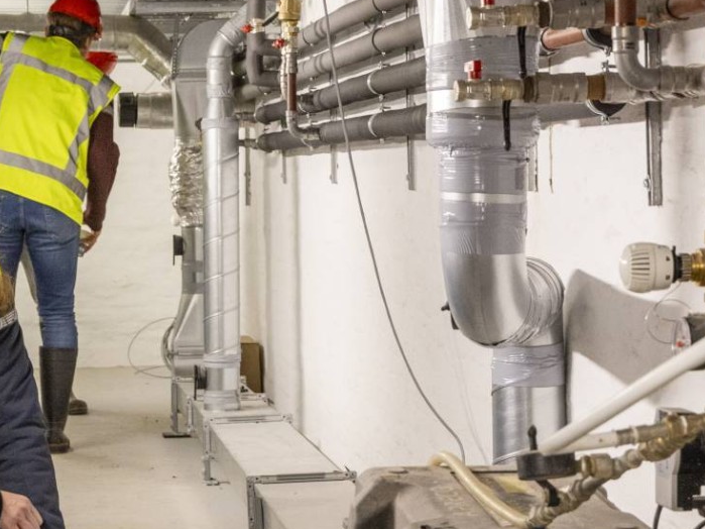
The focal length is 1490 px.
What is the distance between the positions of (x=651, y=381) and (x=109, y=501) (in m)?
3.44

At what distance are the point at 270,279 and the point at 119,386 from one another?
59.0 inches

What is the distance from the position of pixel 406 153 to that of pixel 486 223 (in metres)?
1.31

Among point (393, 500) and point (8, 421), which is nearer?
point (393, 500)

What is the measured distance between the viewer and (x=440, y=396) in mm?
3336

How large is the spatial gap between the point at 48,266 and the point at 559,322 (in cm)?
216

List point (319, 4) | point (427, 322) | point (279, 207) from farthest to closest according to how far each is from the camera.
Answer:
point (279, 207), point (319, 4), point (427, 322)

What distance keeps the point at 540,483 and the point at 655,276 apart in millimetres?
354

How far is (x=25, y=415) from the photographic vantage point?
229 cm

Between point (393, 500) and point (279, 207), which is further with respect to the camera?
point (279, 207)

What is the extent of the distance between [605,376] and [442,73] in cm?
53

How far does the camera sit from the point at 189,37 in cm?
516

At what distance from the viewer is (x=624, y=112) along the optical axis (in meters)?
2.24

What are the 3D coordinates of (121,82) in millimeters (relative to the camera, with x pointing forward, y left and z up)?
(7840, 1223, 963)

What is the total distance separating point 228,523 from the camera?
160 inches

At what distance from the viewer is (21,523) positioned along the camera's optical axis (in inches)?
84.7

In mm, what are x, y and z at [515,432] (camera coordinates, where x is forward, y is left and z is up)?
(2483, -271, -279)

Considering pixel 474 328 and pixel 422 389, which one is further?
pixel 422 389

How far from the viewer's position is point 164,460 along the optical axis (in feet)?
16.4

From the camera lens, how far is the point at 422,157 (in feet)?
11.2

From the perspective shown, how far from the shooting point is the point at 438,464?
1.89 metres

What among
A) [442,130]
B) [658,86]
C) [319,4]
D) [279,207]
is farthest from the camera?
[279,207]

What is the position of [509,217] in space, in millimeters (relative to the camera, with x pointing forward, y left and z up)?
(2253, -236, 70)
